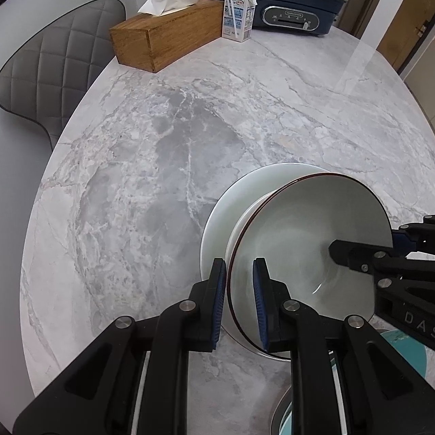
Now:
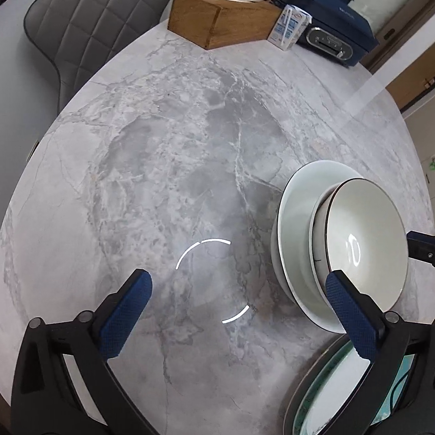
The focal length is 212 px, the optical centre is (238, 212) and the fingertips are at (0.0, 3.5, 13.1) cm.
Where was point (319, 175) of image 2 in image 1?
[260, 183]
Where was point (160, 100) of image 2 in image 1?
[114, 145]
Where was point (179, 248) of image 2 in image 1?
[145, 283]
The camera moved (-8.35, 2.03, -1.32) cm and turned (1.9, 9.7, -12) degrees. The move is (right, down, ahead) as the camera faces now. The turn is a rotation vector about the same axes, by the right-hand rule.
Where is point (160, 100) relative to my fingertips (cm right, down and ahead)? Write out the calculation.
Match in image 1: (114, 145)
Lens distortion: too large to triangulate
Estimated depth ≈ 22.1 cm
Right of the camera ≈ -9.5 cm
Down from the camera ≈ -13.7 cm
Offset = (right, down, depth) - fingertips = (-9.5, -13.7, 22.1) - (0.0, 3.5, 13.1) = (-9.5, -17.2, 9.0) cm
Is that point where the fingertips would close? no
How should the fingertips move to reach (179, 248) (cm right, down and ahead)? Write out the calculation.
Match in image 1: (145, 283)
Lens distortion: too large to triangulate
Estimated depth ≈ 17.8 cm
Right of the camera ≈ -5.1 cm
Down from the camera ≈ 3.2 cm
Offset = (right, down, depth) - fingertips = (-5.1, 3.2, 17.8) - (0.0, 3.5, 13.1) = (-5.1, -0.3, 4.7) cm
Is that point where the fingertips would close? no
